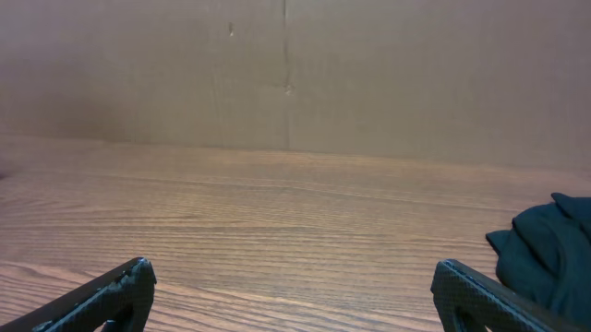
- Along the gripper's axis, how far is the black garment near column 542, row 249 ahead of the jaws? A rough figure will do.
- The approach-axis offset between the TCP and the black garment near column 542, row 249 is 19 cm.
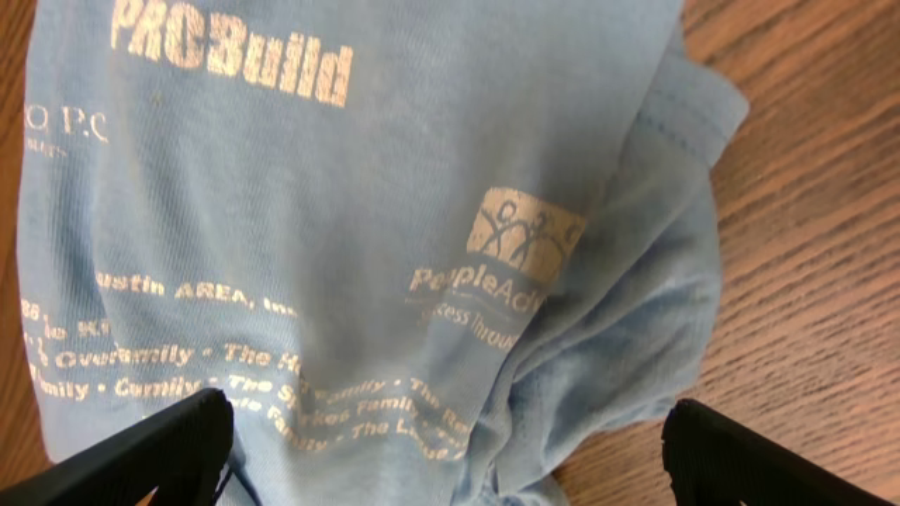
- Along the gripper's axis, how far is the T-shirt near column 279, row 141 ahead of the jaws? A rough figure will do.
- The approach-axis offset between the TCP and the T-shirt near column 279, row 141 is 4 cm.
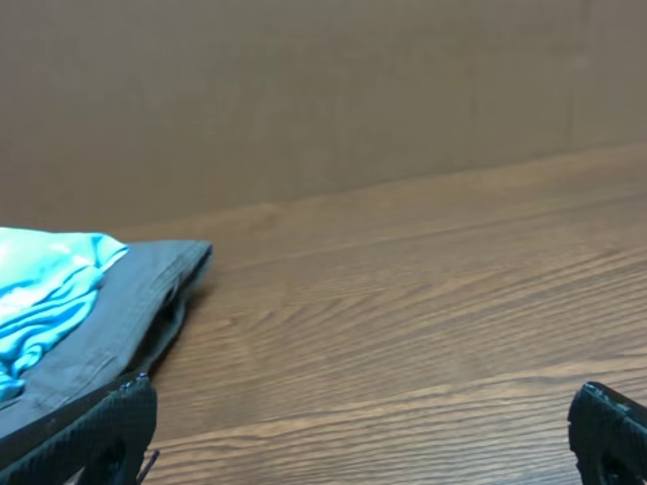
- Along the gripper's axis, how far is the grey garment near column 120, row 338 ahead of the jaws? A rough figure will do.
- The approach-axis offset between the TCP and the grey garment near column 120, row 338 is 17 cm.
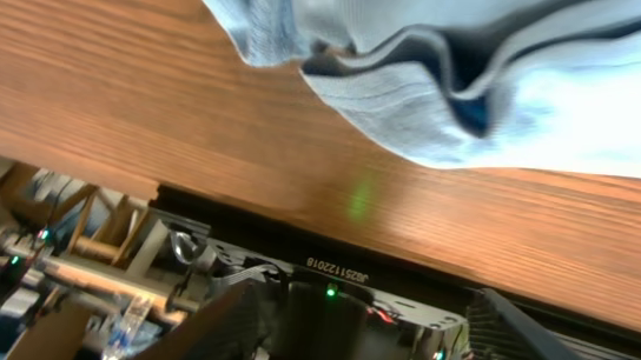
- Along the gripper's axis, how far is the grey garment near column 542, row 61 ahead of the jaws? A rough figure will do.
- The approach-axis offset between the TCP and the grey garment near column 542, row 61 is 4 cm.
